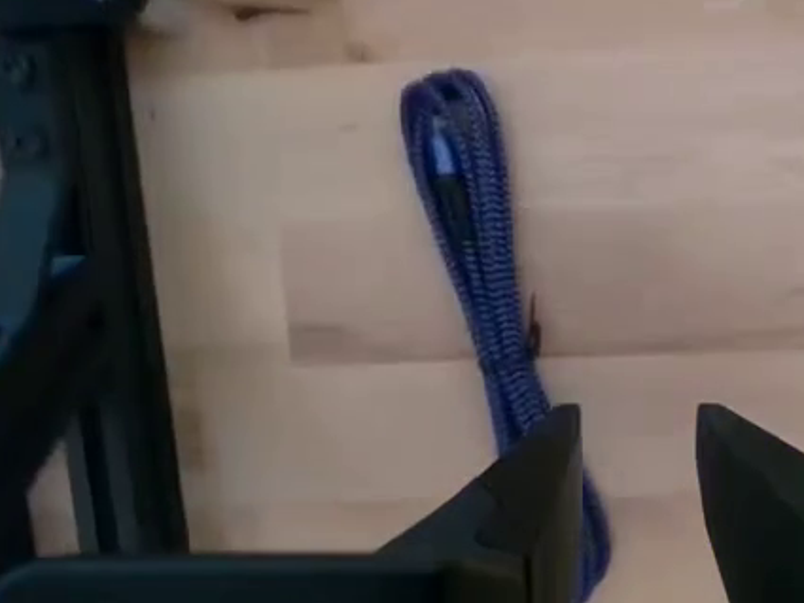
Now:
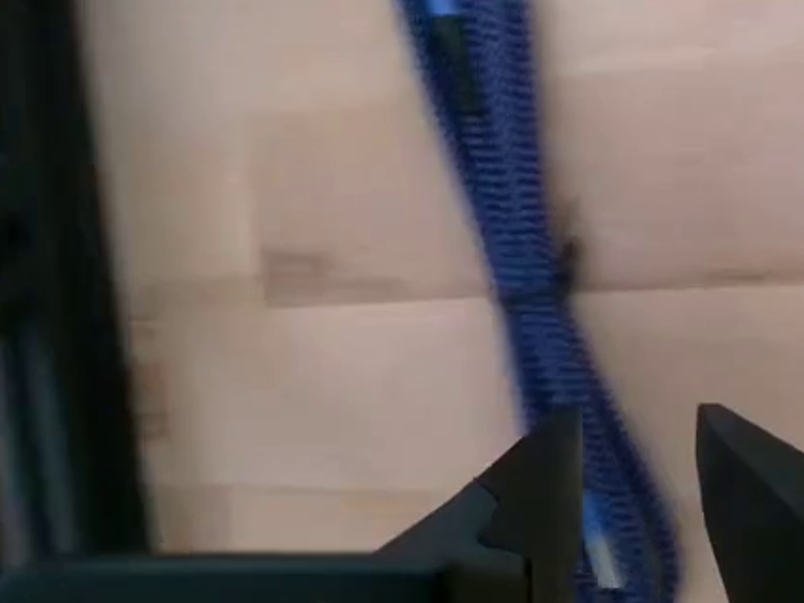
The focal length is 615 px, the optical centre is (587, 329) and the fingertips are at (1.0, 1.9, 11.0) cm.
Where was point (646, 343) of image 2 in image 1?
[586, 392]
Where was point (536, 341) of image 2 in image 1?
[510, 389]
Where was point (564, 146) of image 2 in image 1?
[530, 258]
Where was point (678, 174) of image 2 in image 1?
[608, 279]
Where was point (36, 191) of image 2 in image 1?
[112, 280]
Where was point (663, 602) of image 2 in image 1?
[596, 566]
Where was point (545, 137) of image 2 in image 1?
[515, 249]
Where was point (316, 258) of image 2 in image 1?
[334, 328]
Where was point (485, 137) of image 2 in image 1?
[476, 254]
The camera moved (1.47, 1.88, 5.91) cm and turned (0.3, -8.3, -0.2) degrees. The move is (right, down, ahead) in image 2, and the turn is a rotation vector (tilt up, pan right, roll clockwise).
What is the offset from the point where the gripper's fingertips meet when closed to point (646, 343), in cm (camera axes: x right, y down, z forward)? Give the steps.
In image 1: (586, 392)
Lens distortion: small
Without the rotation = (586, 392) rotated by (-0.3, 8.3, 0.2) degrees = (675, 396)
Disparity in y = 396 - 343 = 53 px
Pixels from centre = 396 - 329 = 67 px
Depth = (focal length × move down - pixels from centre × move ahead) / disparity = (615 × 1.88 - 67 × 5.91) / 53 = (1156.2 - 395.97) / 53 = 760.23 / 53 = 14.3 cm
Right of the camera = (x - centre x) × depth / focal length = (646 - 587) × 14.3 / 615 = 1.4 cm
Down from the camera = (y - centre y) × depth / focal length = (343 - 329) × 14.3 / 615 = 0.3 cm
Offset = (right, down, depth) - fingertips = (1.4, 0.3, 14.3) - (1.0, 1.9, 11.0) = (0.4, -1.6, 3.3) cm
Would the fingertips close on that exact spot? no
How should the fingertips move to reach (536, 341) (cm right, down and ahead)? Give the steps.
In image 1: (510, 389)
Lens distortion: small
Without the rotation = (510, 389) rotated by (-0.3, 8.3, 0.2) degrees = (599, 392)
Disparity in x = 599 - 536 = 63 px
Pixels from centre = 599 - 587 = 12 px
Depth = (focal length × move right - pixels from centre × move ahead) / disparity = (615 × 1.47 - 12 × 5.91) / 63 = (904.05 - 70.92) / 63 = 833.13 / 63 = 13.2 cm
Right of the camera = (x - centre x) × depth / focal length = (536 - 587) × 13.2 / 615 = -1.1 cm
Down from the camera = (y - centre y) × depth / focal length = (341 - 329) × 13.2 / 615 = 0.3 cm
Offset = (right, down, depth) - fingertips = (-1.1, 0.3, 13.2) - (1.0, 1.9, 11.0) = (-2.1, -1.6, 2.2) cm
Would the fingertips close on that exact spot? no
